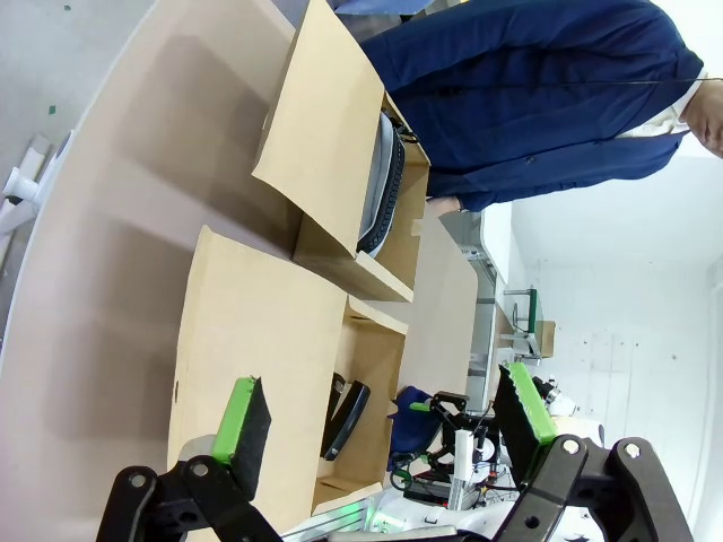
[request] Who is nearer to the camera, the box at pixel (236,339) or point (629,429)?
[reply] The box at pixel (236,339)
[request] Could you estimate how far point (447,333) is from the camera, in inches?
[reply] 40.0 inches
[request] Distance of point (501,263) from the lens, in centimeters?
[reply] 179.8 centimeters
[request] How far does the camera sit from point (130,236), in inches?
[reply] 11.7 inches
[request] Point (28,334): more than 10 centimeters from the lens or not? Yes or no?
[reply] Yes
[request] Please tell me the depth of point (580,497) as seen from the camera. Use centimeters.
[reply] 8.9 centimeters
